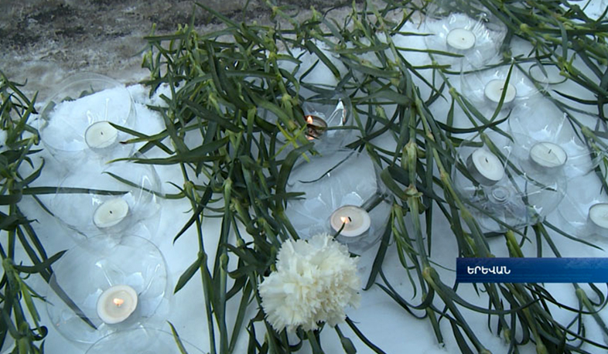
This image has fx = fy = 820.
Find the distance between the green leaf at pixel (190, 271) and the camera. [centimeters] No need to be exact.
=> around 68 cm
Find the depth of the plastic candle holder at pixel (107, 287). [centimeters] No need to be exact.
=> around 72 cm
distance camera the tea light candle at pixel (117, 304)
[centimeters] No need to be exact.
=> around 70 cm
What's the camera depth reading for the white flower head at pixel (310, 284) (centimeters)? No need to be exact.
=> around 59 cm
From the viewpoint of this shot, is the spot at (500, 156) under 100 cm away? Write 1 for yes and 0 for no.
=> 1
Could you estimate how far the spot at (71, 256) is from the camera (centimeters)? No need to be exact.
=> around 73 cm
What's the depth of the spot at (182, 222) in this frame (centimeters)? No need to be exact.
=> around 79 cm
